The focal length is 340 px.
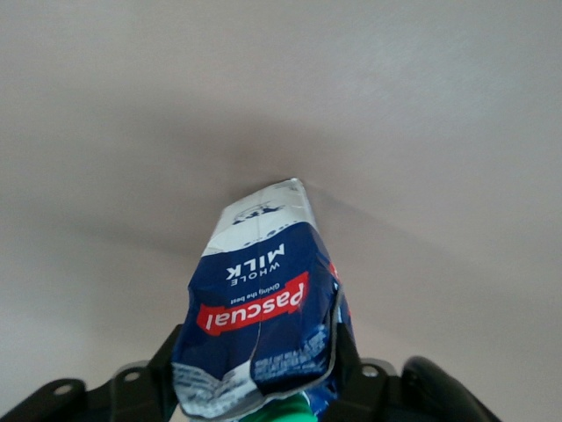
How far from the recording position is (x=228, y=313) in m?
0.15

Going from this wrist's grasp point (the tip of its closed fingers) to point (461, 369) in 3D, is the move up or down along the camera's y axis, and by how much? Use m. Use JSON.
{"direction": "down", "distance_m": 0.099}

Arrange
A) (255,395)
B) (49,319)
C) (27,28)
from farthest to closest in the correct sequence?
1. (49,319)
2. (27,28)
3. (255,395)

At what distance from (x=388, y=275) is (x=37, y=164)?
350 mm

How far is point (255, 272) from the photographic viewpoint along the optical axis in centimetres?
16.7

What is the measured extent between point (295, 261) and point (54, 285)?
326 mm

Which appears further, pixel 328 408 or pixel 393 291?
pixel 393 291

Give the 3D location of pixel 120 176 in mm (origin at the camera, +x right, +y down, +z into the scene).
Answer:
(-152, -34, 316)

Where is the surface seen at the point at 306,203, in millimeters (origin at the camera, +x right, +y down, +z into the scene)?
(16, -6, 232)

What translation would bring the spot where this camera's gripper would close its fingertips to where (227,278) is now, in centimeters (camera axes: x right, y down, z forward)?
(-1.7, -2.7, 0.5)

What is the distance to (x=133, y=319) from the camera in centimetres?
36.5

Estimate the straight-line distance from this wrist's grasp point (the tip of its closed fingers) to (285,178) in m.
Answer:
0.16

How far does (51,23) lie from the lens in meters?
0.28

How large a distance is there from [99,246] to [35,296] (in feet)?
0.36

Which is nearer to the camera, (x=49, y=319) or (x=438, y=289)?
(x=438, y=289)

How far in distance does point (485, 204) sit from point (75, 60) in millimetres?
371

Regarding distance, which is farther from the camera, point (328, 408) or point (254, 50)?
point (254, 50)

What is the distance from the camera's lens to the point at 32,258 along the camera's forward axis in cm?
35.6

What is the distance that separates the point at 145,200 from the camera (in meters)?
0.32

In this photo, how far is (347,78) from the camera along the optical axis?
27.0 cm

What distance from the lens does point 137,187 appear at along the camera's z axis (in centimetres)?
31.8

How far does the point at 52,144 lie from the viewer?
314 millimetres

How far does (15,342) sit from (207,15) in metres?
0.42

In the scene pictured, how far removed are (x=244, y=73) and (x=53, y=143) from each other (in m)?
0.19

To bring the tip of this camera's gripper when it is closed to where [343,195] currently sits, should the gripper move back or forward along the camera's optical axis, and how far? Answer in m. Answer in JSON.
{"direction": "forward", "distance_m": 0.135}

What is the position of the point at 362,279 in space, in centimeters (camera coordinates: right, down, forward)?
(7.5, 6.3, 32.1)

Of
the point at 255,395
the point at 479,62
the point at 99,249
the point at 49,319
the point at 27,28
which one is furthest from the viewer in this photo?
the point at 49,319
